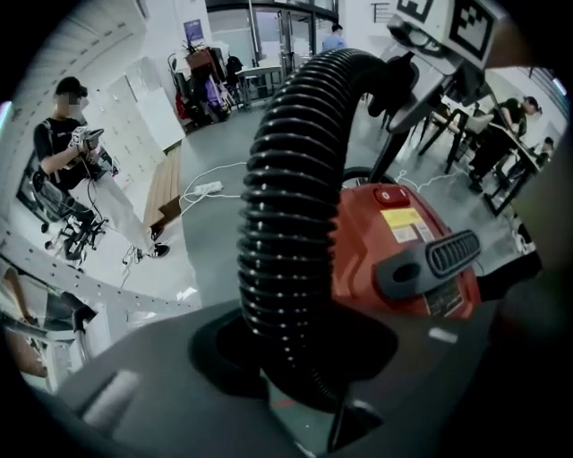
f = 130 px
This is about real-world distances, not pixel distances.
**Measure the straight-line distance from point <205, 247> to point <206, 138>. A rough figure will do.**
179 cm

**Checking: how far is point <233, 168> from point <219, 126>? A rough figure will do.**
159 cm

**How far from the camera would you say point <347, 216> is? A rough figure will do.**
15 cm

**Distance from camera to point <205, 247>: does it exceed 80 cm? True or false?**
False

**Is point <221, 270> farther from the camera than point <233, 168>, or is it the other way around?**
Point <233, 168>

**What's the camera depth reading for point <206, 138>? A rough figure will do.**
150 cm

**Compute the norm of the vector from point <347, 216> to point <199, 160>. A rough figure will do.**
154 cm

